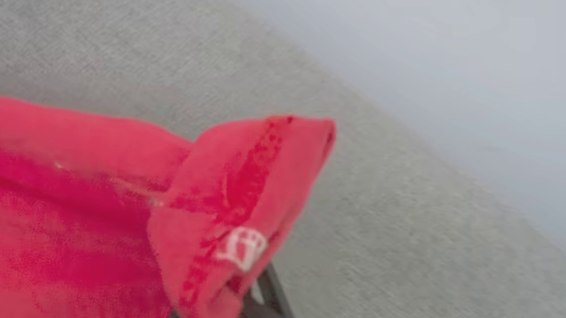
<question>More than 100 mm between the camera and the surface at (34, 4)? True or false?</question>
<answer>True</answer>
<question>How far off is the surface at (77, 245) from whoever took this picture, in millimeters? Roughly is fine.</question>
<answer>190</answer>
<question>What's the z-distance of the surface at (473, 289) from the camera, in millimeters? Roughly is fine.</question>
<answer>259</answer>
<question>What's farther from the viewpoint: the surface at (491, 303) or the surface at (427, 4)?</question>
<answer>surface at (427, 4)</answer>
<question>Given 300 mm, is the surface at (368, 226) nearer the camera than that? True or false?</question>
<answer>True</answer>
<question>Give the depth of the surface at (368, 189) relative to the camera. Answer in millimeters. Roughly is fine.</question>
<answer>261</answer>
<question>distance between the surface at (368, 189) and the surface at (491, 303), in millimeters? Roughly is fine.</question>
<answer>90</answer>
